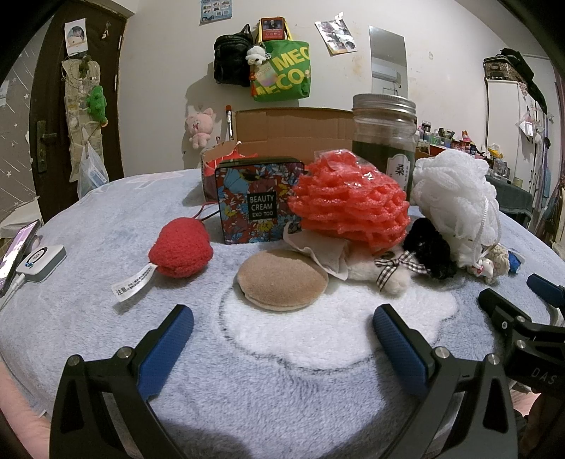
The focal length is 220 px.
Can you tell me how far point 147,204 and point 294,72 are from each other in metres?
1.053

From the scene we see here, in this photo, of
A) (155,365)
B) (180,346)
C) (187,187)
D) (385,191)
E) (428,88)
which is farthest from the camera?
(428,88)

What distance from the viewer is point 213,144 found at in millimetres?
1198

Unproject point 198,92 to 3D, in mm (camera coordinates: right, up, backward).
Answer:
(-524, 948, -1021)

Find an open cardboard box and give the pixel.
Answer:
(292, 130)

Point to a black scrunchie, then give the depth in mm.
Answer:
(428,247), 125 mm

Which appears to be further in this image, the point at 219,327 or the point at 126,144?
the point at 126,144

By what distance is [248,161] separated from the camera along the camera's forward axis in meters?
0.160

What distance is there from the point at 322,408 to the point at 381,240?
0.097 m

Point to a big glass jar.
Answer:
(382, 138)

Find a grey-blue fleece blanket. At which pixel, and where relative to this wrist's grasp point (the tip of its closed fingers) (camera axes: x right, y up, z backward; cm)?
(282, 381), offset (0.0, -2.1, 5.4)

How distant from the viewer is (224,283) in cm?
13.0

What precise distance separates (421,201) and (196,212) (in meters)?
0.222

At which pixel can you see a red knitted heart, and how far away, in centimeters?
[180, 249], 12.0 centimeters

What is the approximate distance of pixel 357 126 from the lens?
0.507ft

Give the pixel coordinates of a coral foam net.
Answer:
[348, 201]

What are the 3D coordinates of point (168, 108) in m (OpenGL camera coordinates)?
(-0.741, 0.879, -1.047)

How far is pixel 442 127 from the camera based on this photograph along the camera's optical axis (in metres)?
1.072

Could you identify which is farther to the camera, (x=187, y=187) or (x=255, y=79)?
(x=255, y=79)

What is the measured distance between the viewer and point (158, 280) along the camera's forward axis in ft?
0.424

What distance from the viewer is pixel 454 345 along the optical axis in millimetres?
79

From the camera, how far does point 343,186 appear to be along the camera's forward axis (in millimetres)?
112

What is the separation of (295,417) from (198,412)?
0.038m
